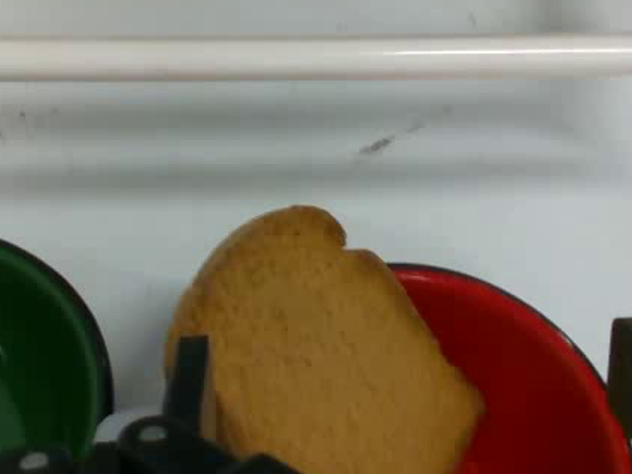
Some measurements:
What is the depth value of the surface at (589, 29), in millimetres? 541 mm
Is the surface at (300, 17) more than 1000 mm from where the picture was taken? Nope
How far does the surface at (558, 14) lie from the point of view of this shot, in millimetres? 546 mm
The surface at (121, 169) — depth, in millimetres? 451 mm
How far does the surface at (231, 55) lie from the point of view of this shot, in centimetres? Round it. 33 cm
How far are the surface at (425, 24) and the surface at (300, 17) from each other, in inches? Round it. 3 in
